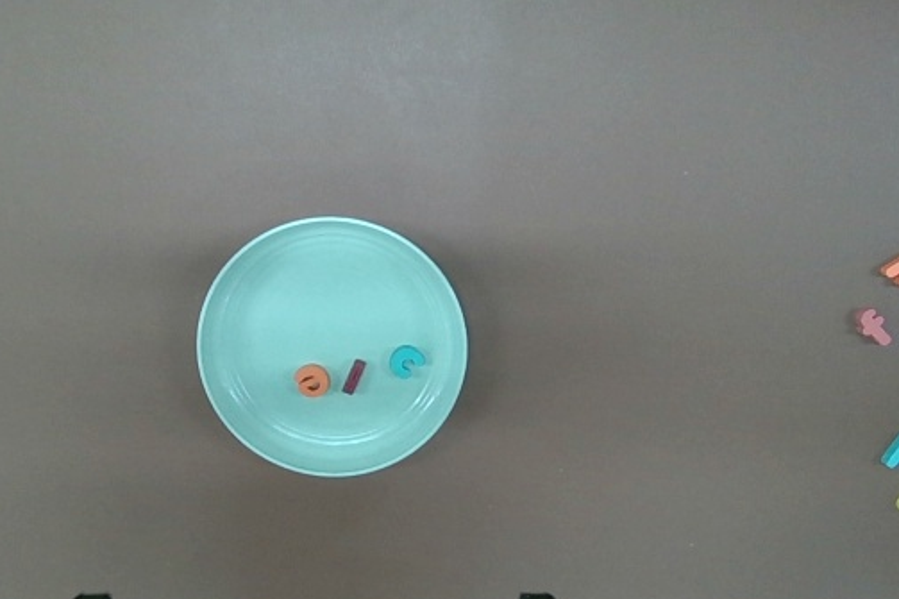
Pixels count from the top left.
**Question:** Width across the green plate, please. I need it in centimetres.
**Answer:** 19.7 centimetres.

